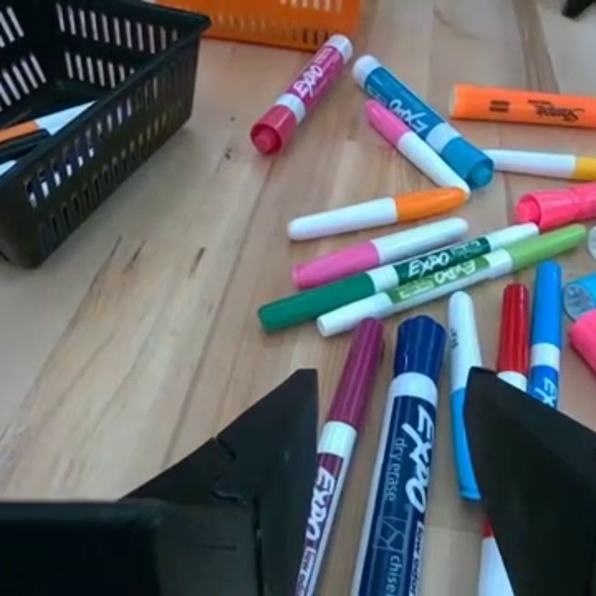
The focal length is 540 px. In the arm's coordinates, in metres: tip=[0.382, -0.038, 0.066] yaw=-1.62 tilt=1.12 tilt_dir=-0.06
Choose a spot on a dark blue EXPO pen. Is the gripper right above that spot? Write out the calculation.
Dark blue EXPO pen: at (408, 444)
Spot straight below the gripper: (375, 513)
Error right in the image ≈ 0.011 m
Error up in the image ≈ 0.021 m
Image right, in the arm's axes = (cos(yaw), sin(yaw)) = (cos(-1.62), sin(-1.62)) = (-0.049, -0.999)
Image up, in the arm's axes = (-sin(yaw), cos(yaw)) = (0.999, -0.049)
Move = error right × image right + error up × image up = 0.011 × (-0.049, -0.999) + 0.021 × (0.999, -0.049) = (0.020, -0.012) m
Target = tip + move = (0.382, -0.038) + (0.020, -0.012) = (0.402, -0.050) m
Length of the move = √(0.020² + (-0.012)²) = 0.023 m
Lined up (within 0.02 m)? 0.023 ≥ 0.02, so no
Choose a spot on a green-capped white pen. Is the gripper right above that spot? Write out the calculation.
Green-capped white pen: at (432, 265)
Spot straight below the gripper: (375, 513)
Error right in the image ≈ 0.027 m
Error up in the image ≈ 0.104 m
Image right, in the arm's axes = (cos(yaw), sin(yaw)) = (cos(-1.62), sin(-1.62)) = (-0.049, -0.999)
Image up, in the arm's axes = (-sin(yaw), cos(yaw)) = (0.999, -0.049)
Move = error right × image right + error up × image up = 0.027 × (-0.049, -0.999) + 0.104 × (0.999, -0.049) = (0.103, -0.032) m
Target = tip + move = (0.382, -0.038) + (0.103, -0.032) = (0.485, -0.070) m
Length of the move = √(0.103² + (-0.032)²) = 0.108 m
Lined up (within 0.02 m)? 0.108 ≥ 0.02, so no
